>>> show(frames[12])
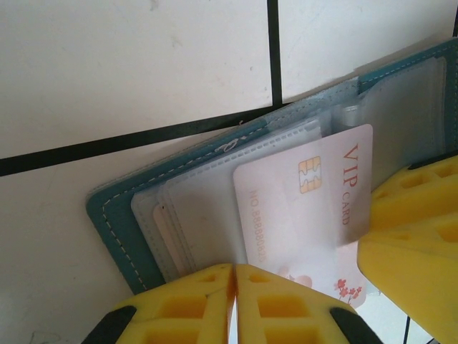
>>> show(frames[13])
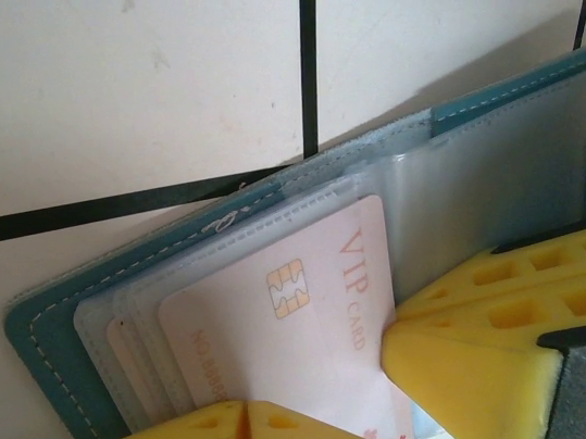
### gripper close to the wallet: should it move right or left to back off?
left

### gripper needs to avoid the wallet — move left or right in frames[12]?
left

